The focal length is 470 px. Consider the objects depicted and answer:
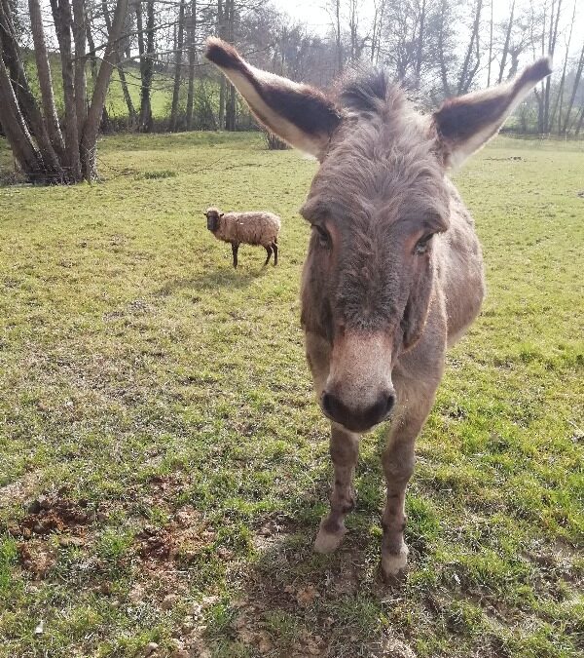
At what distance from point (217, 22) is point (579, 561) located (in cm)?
1651

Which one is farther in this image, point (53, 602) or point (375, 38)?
point (375, 38)

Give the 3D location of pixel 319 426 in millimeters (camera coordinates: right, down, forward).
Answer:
(273, 959, 4621)

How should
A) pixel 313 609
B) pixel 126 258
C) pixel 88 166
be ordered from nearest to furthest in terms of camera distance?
pixel 313 609, pixel 126 258, pixel 88 166

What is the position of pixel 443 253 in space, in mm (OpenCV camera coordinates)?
(986, -488, 3053)

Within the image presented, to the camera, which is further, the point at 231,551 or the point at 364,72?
the point at 231,551

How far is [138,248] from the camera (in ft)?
31.7

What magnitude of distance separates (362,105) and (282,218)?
10.6 m

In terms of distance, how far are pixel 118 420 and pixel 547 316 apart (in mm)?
6377

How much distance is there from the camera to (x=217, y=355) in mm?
5922

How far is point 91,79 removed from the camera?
2725cm

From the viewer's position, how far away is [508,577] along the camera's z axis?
3.12 m

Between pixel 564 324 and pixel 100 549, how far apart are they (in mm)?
6787

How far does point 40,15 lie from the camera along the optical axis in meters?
14.3

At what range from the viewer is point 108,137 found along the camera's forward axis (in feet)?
96.6

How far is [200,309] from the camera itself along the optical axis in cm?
720

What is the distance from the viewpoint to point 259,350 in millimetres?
6090

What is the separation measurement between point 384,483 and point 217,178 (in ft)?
52.8

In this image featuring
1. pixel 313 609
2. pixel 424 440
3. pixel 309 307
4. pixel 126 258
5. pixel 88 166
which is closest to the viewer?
pixel 309 307

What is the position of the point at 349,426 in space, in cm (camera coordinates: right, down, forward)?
(22, 38, 181)

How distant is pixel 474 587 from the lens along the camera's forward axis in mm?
3090

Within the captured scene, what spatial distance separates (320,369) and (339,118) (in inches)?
54.4

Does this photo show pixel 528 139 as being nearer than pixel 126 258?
No
